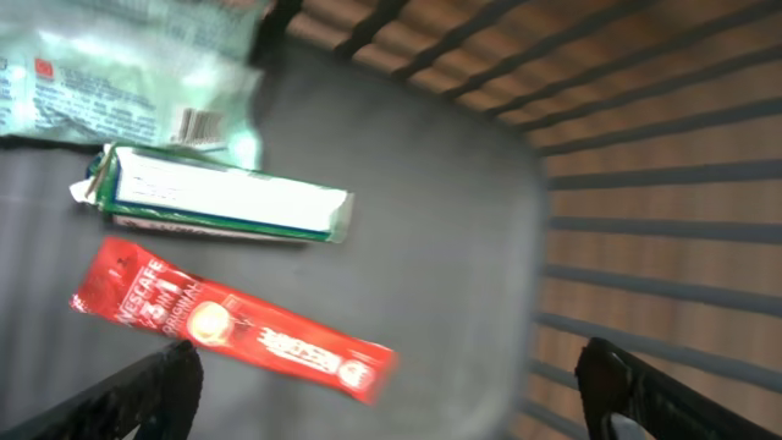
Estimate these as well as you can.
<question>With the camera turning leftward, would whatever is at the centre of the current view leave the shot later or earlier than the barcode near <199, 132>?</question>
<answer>earlier</answer>
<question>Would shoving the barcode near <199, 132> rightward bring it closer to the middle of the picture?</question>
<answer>yes</answer>
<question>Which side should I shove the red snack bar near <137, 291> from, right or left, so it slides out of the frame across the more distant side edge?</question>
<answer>left</answer>
